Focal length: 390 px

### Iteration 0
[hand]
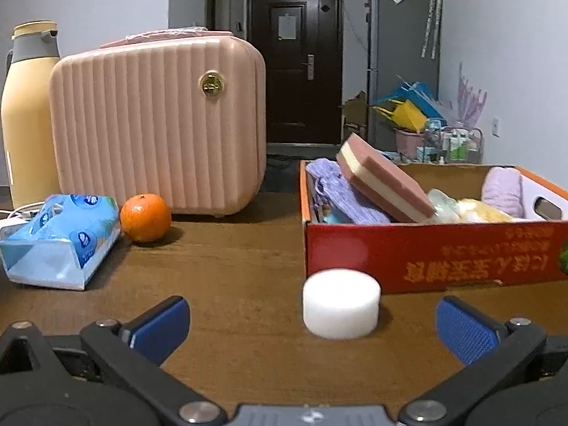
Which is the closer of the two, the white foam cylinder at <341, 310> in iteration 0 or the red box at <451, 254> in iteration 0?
The white foam cylinder

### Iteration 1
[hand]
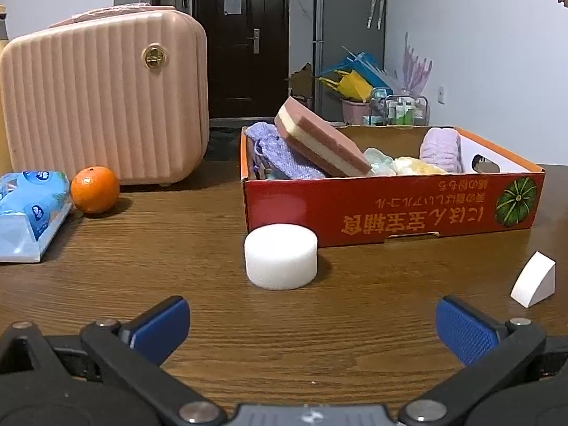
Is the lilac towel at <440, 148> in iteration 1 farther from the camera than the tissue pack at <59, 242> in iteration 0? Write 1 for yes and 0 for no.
1
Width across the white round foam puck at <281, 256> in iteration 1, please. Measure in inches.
Roughly 2.3 inches
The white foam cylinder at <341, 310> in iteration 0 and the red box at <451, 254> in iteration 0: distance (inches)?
Roughly 4.7 inches
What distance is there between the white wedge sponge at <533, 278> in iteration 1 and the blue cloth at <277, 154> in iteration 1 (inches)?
Roughly 10.7 inches
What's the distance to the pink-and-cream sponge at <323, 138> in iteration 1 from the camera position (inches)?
Roughly 14.9 inches
